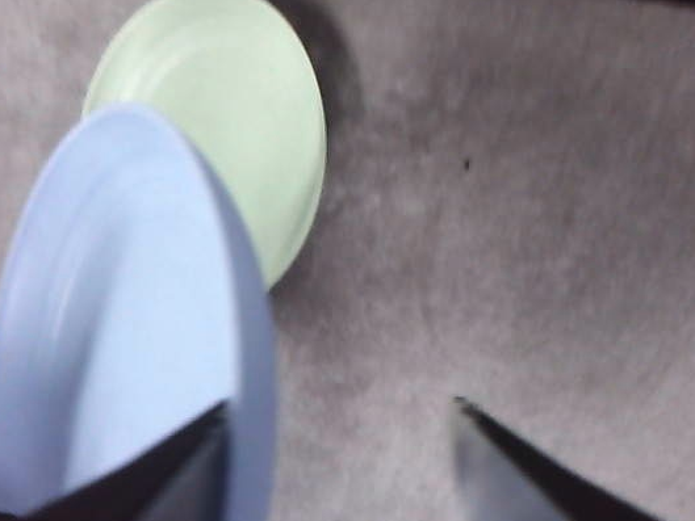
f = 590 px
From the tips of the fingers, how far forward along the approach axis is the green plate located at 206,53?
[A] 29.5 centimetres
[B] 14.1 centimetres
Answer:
A
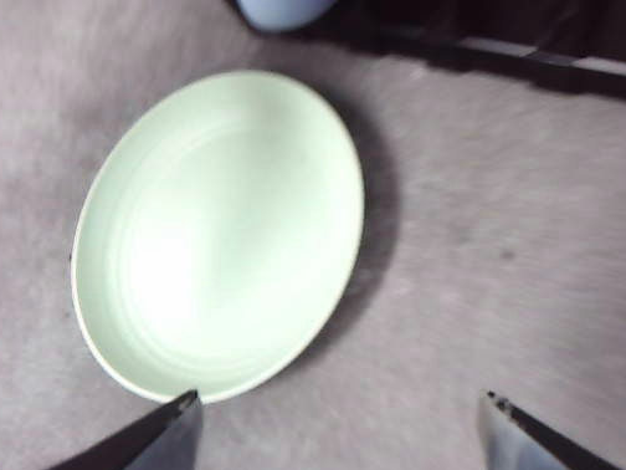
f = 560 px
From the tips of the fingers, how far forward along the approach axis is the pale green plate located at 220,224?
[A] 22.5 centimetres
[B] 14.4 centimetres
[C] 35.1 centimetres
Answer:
A
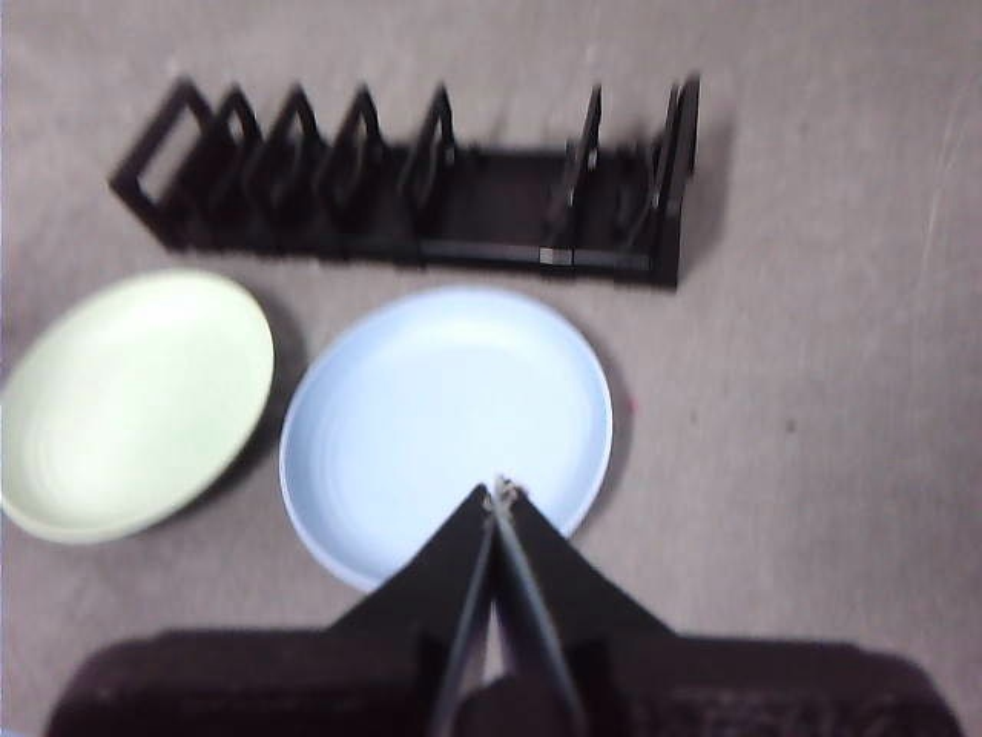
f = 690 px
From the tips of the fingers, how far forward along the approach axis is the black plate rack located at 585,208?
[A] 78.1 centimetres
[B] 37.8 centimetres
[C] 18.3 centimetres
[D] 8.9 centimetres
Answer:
B
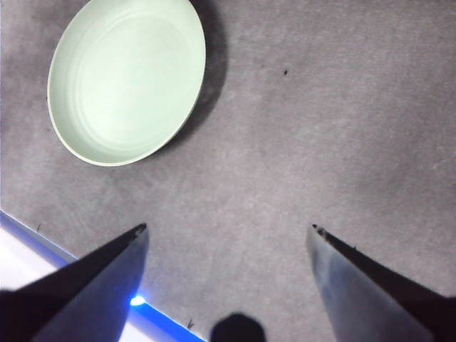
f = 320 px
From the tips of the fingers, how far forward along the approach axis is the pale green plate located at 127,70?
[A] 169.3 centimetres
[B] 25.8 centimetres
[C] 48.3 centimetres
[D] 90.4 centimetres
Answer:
B
